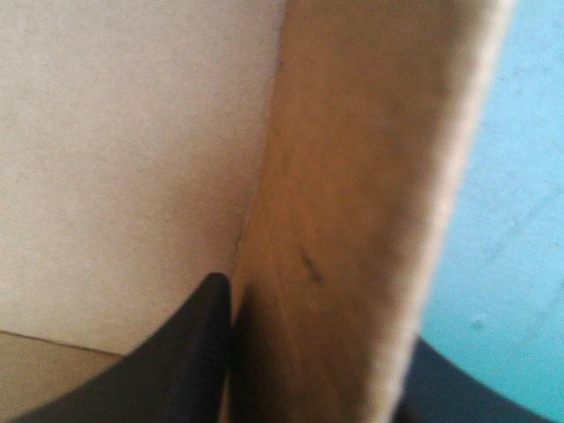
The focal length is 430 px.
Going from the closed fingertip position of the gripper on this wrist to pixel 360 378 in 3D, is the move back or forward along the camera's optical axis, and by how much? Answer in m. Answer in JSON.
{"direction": "back", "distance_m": 0.051}

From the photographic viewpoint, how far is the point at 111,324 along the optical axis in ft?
0.529

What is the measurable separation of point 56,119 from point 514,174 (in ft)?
0.492

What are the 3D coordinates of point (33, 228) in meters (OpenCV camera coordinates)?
(-0.085, 0.013, 0.151)

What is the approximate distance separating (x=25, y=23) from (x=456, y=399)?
5.78 inches

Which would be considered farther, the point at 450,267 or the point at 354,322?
the point at 450,267

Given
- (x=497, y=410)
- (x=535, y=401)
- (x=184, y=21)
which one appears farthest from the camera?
(x=535, y=401)

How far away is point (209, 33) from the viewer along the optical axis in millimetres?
133

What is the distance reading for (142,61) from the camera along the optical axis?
5.33 inches

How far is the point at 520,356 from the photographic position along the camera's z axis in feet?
0.545

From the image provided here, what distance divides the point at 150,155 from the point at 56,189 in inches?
1.34

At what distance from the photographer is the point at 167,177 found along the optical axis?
146 millimetres

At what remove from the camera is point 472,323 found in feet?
0.532

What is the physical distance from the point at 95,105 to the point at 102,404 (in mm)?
102

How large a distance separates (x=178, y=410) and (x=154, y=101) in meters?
0.099

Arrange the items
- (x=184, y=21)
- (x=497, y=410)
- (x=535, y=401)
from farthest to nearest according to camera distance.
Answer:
(x=535, y=401) > (x=184, y=21) > (x=497, y=410)

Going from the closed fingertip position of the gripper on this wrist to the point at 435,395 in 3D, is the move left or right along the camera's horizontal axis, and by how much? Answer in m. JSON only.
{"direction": "right", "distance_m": 0.022}

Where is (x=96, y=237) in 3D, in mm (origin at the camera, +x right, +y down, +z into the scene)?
(-64, 16, 152)

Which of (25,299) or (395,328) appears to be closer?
(395,328)

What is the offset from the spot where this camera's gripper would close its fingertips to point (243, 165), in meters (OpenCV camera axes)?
(-0.014, -0.041, 0.022)

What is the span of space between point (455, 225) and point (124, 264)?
0.381ft

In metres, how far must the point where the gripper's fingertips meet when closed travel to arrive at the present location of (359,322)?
0.053

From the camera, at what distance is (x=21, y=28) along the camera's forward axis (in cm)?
13.2

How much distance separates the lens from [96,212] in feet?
0.490

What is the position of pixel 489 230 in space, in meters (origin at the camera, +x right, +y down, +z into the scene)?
(0.072, 0.014, 0.152)

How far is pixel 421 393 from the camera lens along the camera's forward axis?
0.068 m

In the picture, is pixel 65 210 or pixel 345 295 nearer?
pixel 345 295
